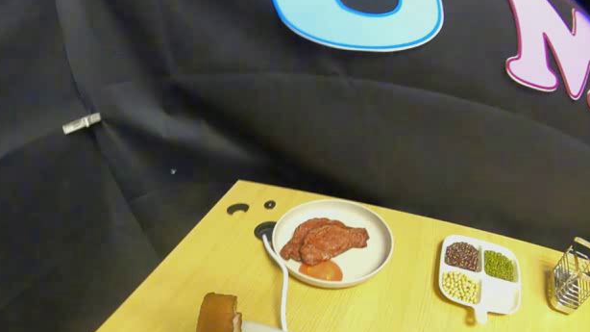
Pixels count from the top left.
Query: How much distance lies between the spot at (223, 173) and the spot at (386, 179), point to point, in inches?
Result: Around 15.9in.
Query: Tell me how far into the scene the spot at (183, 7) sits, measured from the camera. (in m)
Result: That's 0.559m.
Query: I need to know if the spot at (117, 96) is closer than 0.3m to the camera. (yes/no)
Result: No.
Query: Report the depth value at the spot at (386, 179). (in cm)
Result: Looks like 65.1cm.
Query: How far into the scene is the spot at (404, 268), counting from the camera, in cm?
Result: Somewhere near 48.9cm.
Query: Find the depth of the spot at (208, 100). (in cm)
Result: Roughly 68.4cm from the viewpoint.
